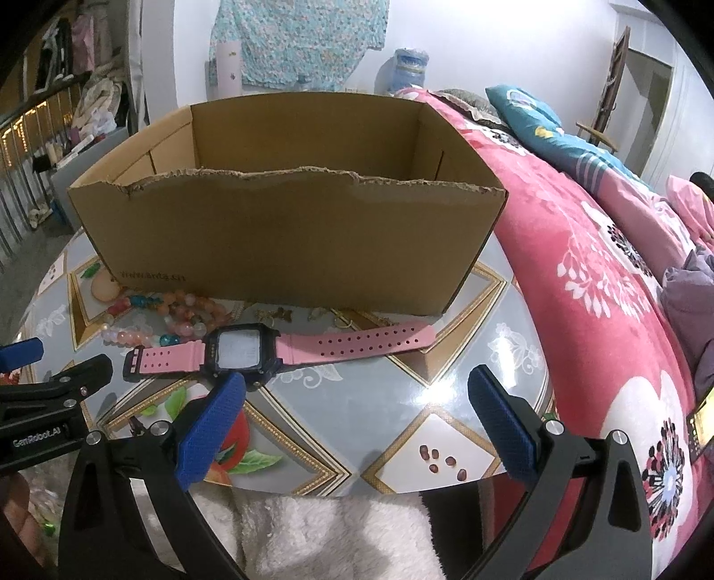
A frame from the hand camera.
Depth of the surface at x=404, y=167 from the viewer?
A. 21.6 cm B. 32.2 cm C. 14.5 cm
B

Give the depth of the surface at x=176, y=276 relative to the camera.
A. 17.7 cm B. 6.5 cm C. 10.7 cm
A

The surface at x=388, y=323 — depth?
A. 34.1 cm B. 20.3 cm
B

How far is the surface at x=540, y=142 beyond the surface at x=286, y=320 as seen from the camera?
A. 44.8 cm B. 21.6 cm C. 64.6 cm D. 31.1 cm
D

